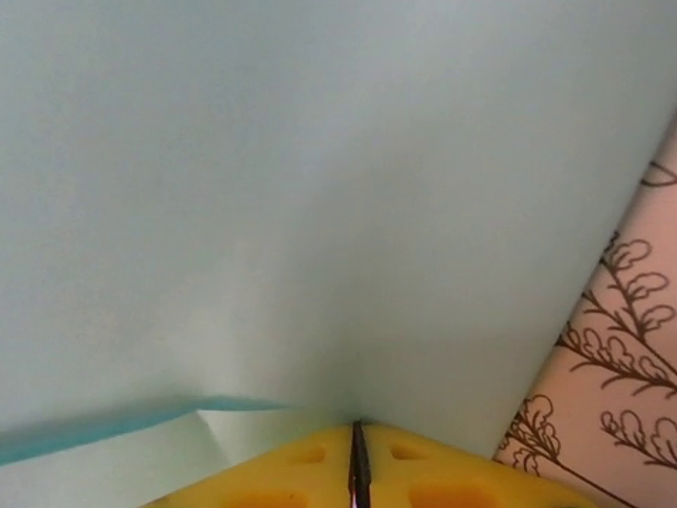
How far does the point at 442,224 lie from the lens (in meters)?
0.07

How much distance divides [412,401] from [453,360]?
0.01m

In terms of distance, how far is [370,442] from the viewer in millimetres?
82

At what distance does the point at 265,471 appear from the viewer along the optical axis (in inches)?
2.91

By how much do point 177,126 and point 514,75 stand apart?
43mm

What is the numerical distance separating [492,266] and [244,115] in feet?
0.12

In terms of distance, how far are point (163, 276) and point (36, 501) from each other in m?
0.07

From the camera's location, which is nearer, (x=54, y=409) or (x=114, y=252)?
(x=114, y=252)

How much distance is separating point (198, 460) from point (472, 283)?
0.07 metres

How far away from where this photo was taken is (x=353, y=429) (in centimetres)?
8.6

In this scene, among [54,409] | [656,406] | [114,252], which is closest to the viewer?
[656,406]

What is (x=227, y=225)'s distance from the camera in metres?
0.08

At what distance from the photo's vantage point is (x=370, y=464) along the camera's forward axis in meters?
0.07

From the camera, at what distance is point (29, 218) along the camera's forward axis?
0.08m

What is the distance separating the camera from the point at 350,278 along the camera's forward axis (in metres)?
0.08

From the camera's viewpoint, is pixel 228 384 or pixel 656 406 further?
pixel 228 384

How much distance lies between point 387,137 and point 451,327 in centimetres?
2.5

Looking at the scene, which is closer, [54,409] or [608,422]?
[608,422]

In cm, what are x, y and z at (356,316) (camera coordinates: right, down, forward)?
(0.3, 0.9, 8.0)

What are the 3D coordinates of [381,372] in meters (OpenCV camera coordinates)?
(0.006, 0.017, 0.082)

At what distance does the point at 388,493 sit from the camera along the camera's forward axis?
0.222ft

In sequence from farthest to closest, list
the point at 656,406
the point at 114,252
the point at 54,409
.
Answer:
the point at 54,409
the point at 114,252
the point at 656,406

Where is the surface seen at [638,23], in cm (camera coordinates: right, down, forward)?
(2.5, -2.0, 4.5)
